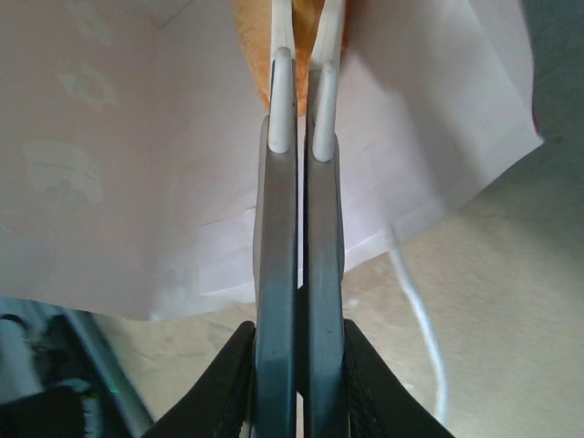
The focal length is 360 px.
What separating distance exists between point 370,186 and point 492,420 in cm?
12.9

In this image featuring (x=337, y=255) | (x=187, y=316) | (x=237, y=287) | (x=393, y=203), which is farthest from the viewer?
(x=187, y=316)

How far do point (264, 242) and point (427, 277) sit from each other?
13.4 centimetres

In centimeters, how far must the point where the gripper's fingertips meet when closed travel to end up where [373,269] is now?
11.5

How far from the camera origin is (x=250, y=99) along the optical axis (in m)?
0.252

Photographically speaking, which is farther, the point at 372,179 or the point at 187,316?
the point at 187,316

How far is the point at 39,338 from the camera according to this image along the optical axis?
0.370m

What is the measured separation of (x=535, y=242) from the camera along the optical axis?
164 millimetres

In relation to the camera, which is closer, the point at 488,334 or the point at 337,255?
the point at 337,255

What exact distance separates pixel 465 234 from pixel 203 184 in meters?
0.182

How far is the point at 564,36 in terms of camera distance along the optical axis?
0.540ft

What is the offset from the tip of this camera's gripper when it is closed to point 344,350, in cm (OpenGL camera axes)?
(1.0, 0.4, 2.0)

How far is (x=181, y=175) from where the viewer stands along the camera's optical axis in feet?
0.924

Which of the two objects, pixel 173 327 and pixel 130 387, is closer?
pixel 173 327

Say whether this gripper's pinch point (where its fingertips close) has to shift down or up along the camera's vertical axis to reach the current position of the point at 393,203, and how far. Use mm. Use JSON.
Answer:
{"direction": "up", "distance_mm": 40}

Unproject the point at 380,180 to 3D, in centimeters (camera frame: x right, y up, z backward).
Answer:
(4.9, 2.1, -20.1)

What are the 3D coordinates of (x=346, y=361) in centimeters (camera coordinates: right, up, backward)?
(1.1, -3.0, -7.5)

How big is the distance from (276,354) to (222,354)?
0.44 inches

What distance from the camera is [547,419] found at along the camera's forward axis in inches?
6.14

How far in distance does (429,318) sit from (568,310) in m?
0.059

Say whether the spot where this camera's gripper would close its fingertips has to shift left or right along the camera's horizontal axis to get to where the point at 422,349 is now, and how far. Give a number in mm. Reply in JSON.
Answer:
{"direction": "right", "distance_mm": 66}

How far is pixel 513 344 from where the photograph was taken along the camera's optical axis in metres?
0.165

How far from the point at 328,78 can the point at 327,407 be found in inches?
2.90

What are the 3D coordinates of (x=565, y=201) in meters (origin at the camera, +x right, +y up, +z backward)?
(0.123, 0.007, -0.159)

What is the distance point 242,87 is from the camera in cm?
25.7

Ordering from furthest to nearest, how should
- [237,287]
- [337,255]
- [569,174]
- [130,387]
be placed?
1. [130,387]
2. [237,287]
3. [569,174]
4. [337,255]

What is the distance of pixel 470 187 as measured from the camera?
17.9cm
